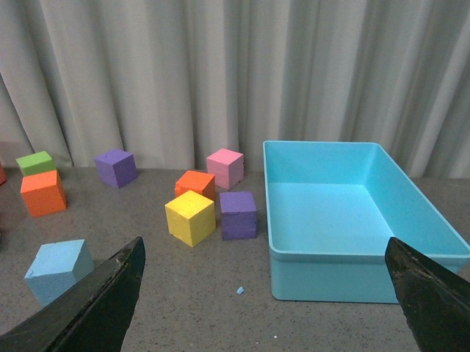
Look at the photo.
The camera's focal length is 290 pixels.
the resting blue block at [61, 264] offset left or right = 23.2 centimetres to the left
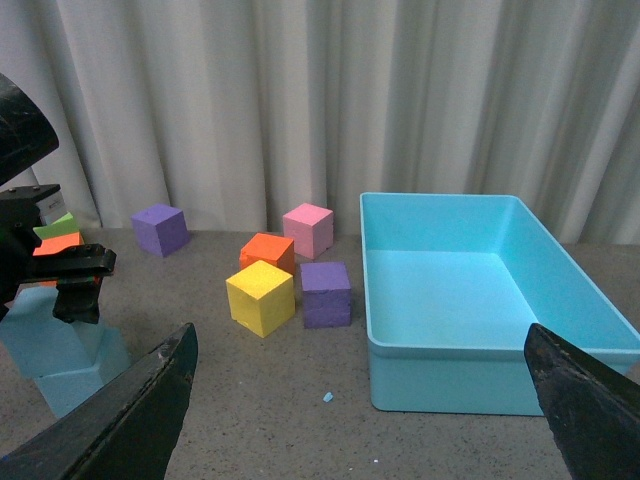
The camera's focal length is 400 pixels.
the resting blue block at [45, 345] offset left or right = 24.4 centimetres to the left
